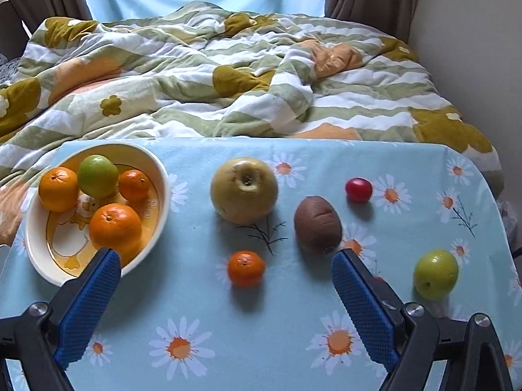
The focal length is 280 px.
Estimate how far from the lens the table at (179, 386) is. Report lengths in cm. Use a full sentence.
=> From where the picture was taken, the table at (179, 386) is about 20.0 cm away.
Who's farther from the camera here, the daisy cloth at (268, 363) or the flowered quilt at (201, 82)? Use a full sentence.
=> Measured from the camera, the farther of the daisy cloth at (268, 363) and the flowered quilt at (201, 82) is the flowered quilt.
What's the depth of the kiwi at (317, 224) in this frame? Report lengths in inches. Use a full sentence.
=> Seen from the camera, the kiwi at (317, 224) lies at a depth of 10.1 in.
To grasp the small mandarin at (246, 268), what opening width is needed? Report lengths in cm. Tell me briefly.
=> The small mandarin at (246, 268) is approximately 3.5 cm in width.
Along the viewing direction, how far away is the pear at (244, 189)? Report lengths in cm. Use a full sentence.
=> The camera sees the pear at (244, 189) at a depth of 26.4 cm.
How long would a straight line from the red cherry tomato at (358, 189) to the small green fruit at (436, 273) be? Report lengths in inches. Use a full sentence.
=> The distance of the red cherry tomato at (358, 189) from the small green fruit at (436, 273) is about 5.3 in.
